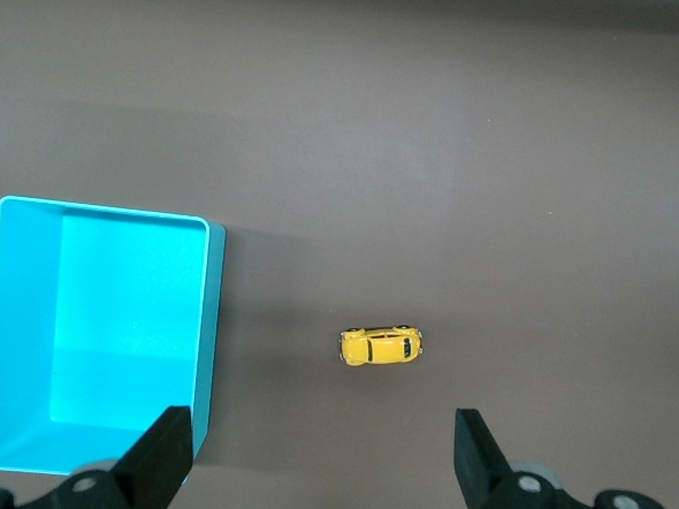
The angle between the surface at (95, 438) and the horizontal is 85°.
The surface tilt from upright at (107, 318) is 89°.
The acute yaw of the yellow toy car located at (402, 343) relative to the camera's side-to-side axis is 2°.
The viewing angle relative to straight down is 4°.
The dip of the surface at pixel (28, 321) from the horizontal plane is 88°.
